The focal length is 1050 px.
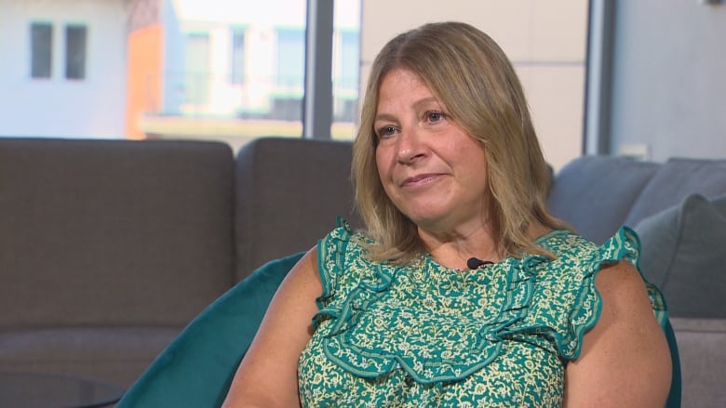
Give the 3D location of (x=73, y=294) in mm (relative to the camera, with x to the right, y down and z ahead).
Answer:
(-918, 287, 3350)

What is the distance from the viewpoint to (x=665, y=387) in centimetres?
147

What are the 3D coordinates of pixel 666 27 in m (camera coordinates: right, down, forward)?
(1.20, -0.70, 4.17)

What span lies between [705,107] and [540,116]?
140 cm

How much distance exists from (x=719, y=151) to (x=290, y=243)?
148 cm

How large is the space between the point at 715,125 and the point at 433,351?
2.39m

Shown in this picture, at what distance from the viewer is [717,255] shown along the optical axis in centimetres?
212

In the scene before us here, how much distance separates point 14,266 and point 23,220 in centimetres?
15

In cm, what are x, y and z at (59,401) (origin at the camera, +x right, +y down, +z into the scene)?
(-62, 40, 215)

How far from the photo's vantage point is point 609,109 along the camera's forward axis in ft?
16.5

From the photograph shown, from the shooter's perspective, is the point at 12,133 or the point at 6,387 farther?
the point at 12,133

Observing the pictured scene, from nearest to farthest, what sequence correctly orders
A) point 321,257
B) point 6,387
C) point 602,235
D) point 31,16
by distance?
point 321,257, point 6,387, point 602,235, point 31,16

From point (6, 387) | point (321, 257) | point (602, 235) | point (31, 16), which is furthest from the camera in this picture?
point (31, 16)

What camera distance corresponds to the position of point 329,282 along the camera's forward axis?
1681 mm

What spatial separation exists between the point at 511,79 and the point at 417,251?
324 millimetres

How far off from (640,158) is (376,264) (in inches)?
117

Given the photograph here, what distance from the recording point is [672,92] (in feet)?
13.3

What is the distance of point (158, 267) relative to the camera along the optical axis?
135 inches

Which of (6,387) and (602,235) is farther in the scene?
(602,235)

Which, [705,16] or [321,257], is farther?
[705,16]

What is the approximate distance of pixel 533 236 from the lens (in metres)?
1.67

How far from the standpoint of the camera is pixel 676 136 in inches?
158

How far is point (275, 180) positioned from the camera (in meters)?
3.53
